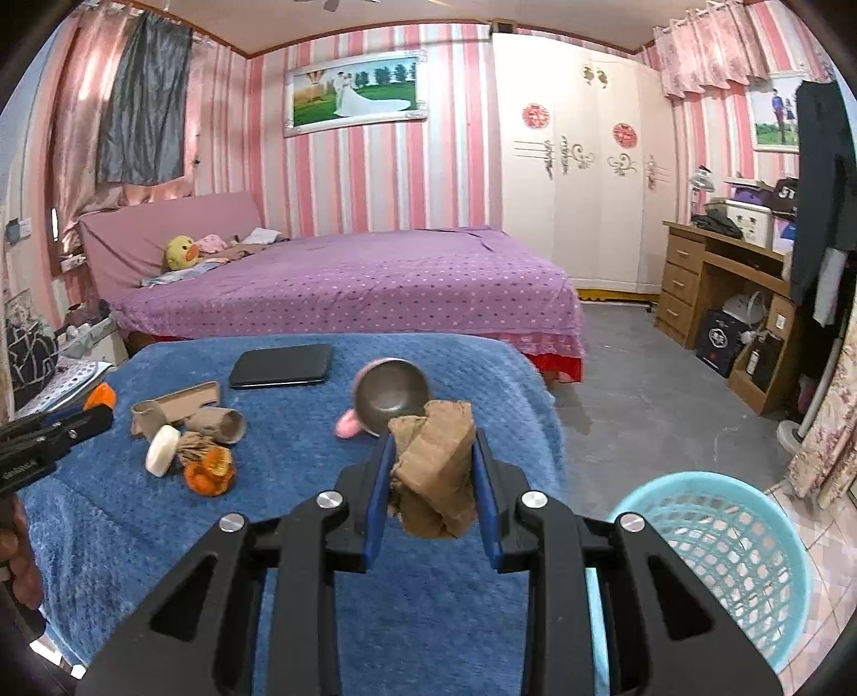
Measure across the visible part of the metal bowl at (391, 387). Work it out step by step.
Physical span ≈ 7.4 cm
Edge pixels: (355, 407), (424, 376)
Apparent span = sqrt((424 - 355)^2 + (407 - 376)^2) = 76 px
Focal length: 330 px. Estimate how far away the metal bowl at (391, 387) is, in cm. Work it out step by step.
Depth = focal length * physical span / apparent span = 330 * 7.4 / 76 = 32.1 cm
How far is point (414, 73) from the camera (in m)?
2.121
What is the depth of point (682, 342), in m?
1.592
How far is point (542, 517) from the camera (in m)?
0.066
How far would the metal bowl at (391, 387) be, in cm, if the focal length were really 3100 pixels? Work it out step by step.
Depth = focal length * physical span / apparent span = 3100 * 7.4 / 76 = 301.8 cm
